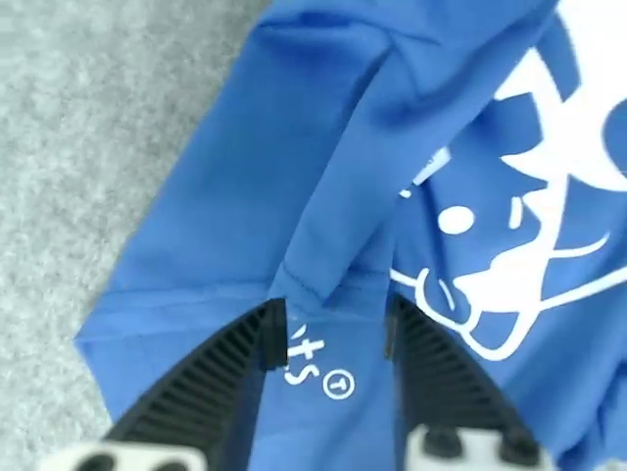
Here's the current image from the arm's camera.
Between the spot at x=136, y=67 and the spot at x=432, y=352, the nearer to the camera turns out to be the spot at x=432, y=352.
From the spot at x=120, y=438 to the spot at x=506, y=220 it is 11.5 cm.
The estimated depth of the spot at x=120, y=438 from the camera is 8.0 cm.
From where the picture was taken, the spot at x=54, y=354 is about 18.4 cm away.
